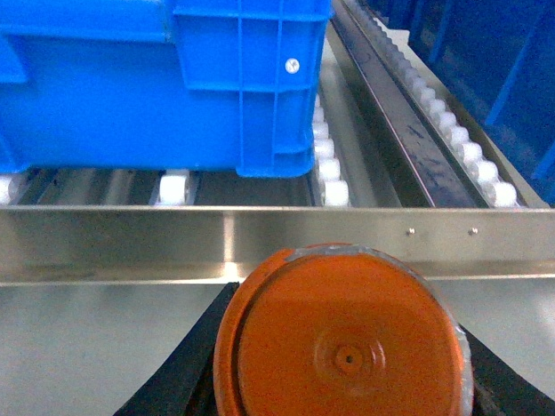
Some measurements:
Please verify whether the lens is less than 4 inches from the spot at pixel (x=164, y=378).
Yep

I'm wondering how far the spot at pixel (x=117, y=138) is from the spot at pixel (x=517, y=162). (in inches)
15.6

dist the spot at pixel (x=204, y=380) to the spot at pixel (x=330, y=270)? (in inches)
1.2

